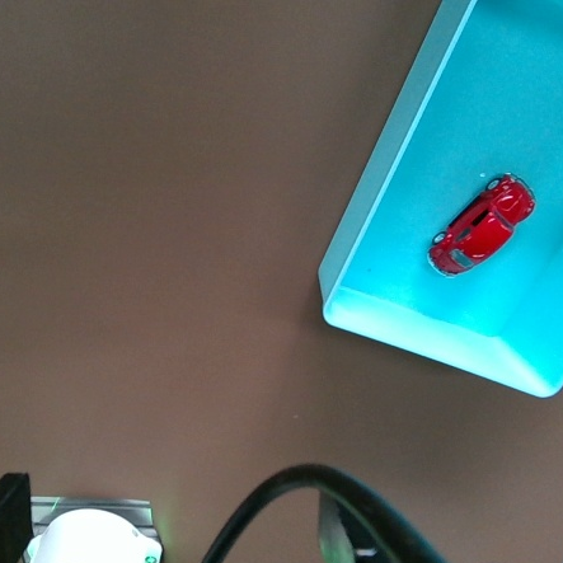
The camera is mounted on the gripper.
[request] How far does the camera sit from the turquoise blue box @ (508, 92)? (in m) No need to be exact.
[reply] approximately 0.45 m
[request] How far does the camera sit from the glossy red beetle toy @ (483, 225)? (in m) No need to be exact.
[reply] approximately 0.47 m
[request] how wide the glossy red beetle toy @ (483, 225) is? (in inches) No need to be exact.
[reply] approximately 2 in
